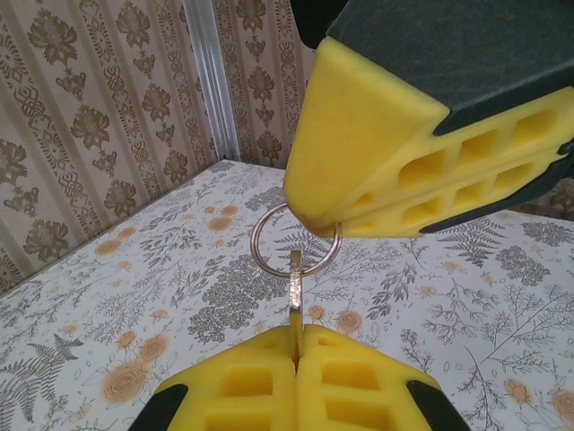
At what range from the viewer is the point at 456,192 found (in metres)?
0.092

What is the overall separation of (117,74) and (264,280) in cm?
44.5

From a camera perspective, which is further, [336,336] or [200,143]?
[200,143]

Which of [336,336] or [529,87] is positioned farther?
[336,336]

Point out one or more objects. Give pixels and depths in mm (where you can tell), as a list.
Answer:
- thin flat metal strip (295, 283): 84 mm
- round silver metal ring (254, 242)

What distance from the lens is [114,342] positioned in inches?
15.65

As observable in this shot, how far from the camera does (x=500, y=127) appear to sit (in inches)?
2.60

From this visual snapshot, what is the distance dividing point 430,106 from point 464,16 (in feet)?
0.071

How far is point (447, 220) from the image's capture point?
98 millimetres

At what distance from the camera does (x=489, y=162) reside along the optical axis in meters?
0.075

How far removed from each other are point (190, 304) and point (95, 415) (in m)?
0.147

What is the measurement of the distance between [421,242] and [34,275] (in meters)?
0.594

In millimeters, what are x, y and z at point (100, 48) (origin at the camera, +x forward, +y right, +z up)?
(566, -311, 273)

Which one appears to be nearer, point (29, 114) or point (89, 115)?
point (29, 114)

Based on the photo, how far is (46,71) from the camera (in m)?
0.508

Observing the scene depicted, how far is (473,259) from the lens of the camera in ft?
1.490

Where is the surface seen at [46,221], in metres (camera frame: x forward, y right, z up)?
(0.548, -0.387, -0.008)

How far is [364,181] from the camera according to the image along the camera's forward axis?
7.1cm
